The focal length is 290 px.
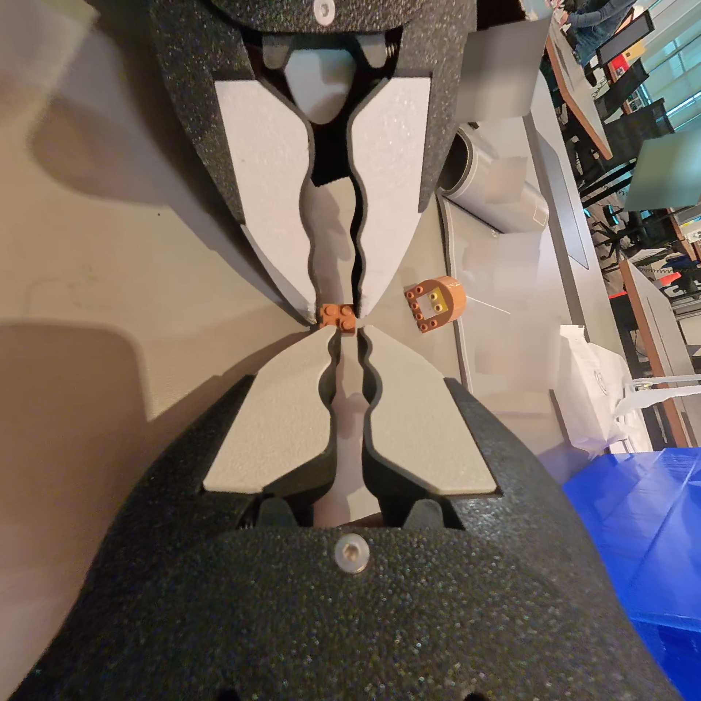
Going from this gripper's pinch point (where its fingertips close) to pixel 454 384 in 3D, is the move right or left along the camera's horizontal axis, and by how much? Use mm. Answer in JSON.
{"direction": "right", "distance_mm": 33}

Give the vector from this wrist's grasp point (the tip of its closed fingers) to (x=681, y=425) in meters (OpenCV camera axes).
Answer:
(1.278, 0.301, 0.992)

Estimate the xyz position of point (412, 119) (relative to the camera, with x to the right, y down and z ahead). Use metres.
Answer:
(0.021, -0.078, 0.100)

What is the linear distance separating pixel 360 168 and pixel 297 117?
0.03m

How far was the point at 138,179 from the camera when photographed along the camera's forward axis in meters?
0.13

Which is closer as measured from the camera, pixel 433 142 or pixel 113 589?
pixel 113 589

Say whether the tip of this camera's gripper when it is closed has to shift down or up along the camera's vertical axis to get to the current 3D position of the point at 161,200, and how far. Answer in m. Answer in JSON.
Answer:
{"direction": "up", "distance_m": 0.056}

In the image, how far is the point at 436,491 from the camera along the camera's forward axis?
63mm

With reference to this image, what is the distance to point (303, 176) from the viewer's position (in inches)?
4.11

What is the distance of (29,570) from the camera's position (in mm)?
83

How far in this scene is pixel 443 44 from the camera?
0.295 ft

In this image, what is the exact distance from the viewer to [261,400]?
85mm

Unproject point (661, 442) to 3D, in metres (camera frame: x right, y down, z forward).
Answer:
(1.451, 0.429, 1.374)

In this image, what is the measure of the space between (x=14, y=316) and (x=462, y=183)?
277mm

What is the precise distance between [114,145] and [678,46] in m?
7.56

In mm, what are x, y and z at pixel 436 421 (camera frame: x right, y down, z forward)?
(23, 19, 80)

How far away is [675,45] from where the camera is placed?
4.20m

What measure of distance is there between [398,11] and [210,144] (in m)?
0.07

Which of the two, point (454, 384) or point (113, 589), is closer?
point (113, 589)

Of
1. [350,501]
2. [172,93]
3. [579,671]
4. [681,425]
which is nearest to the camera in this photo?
[579,671]

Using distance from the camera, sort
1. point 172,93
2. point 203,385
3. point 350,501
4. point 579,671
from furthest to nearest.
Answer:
point 350,501
point 203,385
point 172,93
point 579,671

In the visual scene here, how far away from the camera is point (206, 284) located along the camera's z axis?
0.13m

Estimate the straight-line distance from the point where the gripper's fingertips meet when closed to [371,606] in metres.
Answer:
0.11

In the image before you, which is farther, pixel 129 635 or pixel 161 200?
pixel 161 200

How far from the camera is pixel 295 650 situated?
0.131ft

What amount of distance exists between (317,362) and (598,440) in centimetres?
29.3

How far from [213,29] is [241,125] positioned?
0.070 ft
